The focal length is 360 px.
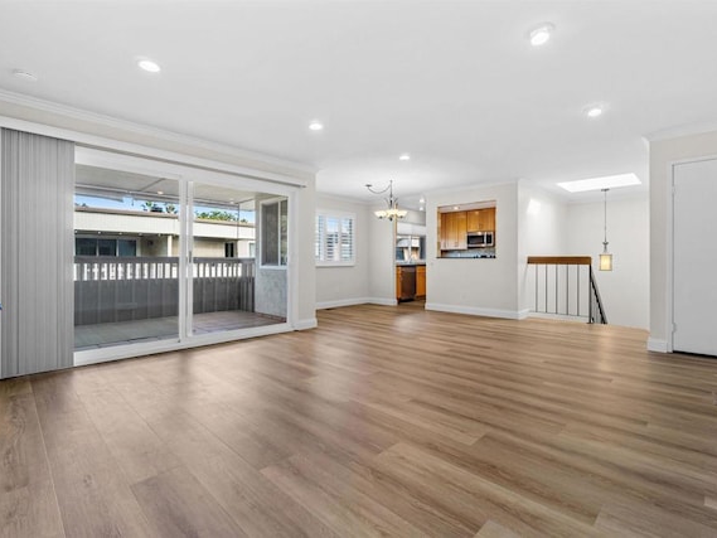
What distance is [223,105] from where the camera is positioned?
3.48m

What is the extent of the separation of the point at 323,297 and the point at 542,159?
16.5ft

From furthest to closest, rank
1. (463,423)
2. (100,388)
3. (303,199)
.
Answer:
(303,199) > (100,388) > (463,423)

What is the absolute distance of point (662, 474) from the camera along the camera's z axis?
1.75m

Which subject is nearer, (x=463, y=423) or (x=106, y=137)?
(x=463, y=423)

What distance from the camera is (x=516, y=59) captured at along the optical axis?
8.73 feet

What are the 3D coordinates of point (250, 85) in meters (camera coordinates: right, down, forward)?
(-0.93, -1.58, 3.09)

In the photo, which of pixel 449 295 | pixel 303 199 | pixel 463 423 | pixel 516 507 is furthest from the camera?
pixel 449 295

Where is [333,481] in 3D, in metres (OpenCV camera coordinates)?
(-0.12, 1.00, 1.69)

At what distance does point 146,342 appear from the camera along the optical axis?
4.16 metres

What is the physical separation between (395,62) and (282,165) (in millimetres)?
2969

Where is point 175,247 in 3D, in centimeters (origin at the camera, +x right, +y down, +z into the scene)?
(-220, -26, 434)

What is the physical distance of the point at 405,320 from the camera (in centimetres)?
649

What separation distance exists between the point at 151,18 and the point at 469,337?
4.74 m

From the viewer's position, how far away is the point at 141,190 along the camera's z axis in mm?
4197

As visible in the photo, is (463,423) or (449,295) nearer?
(463,423)

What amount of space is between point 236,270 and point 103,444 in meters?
3.51

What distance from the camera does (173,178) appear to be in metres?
4.31

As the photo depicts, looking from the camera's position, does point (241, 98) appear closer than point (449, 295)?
Yes

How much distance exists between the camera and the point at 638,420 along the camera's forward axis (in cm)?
236

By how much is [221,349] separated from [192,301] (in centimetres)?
71

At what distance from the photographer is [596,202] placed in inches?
343

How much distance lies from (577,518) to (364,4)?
2.77 m
